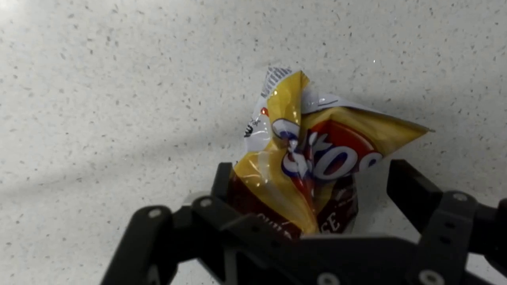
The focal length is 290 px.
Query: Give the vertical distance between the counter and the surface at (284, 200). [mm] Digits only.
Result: 65
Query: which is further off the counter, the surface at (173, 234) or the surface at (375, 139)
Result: surface at (173, 234)
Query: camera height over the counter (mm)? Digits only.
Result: 199
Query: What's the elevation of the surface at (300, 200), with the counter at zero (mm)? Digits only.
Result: 67
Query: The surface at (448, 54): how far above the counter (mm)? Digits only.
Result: 0
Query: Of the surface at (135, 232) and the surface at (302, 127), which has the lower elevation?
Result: surface at (302, 127)
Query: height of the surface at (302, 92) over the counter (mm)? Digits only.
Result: 47
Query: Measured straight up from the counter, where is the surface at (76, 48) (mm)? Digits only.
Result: 0
